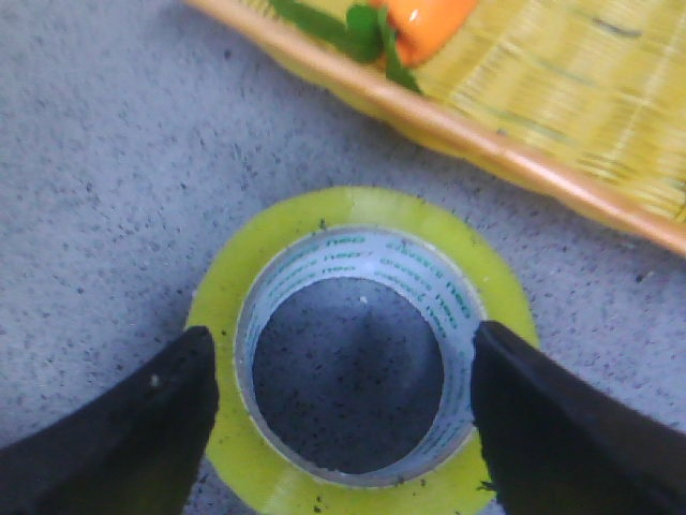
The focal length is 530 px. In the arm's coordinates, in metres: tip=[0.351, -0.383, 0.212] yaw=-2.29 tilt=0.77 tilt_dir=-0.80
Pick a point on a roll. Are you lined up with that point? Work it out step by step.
Roll: pixel (354, 209)
Spot straight below the gripper: (312, 418)
Error right in the image ≈ 0.007 m
Error up in the image ≈ 0.060 m
Image right, in the arm's axes = (cos(yaw), sin(yaw)) = (cos(-2.29), sin(-2.29)) = (-0.659, -0.752)
Image up, in the arm's axes = (-sin(yaw), cos(yaw)) = (0.752, -0.659)
Move = error right · image right + error up · image up = 0.007 · (-0.659, -0.752) + 0.060 · (0.752, -0.659) = (0.041, -0.045) m
Goal = tip + move = (0.351, -0.383) + (0.041, -0.045) = (0.392, -0.428) m
Distance to move = √(0.041² + (-0.045)²) = 0.061 m
Lined up (within 0.02 m)? 0.061 ≥ 0.02, so no
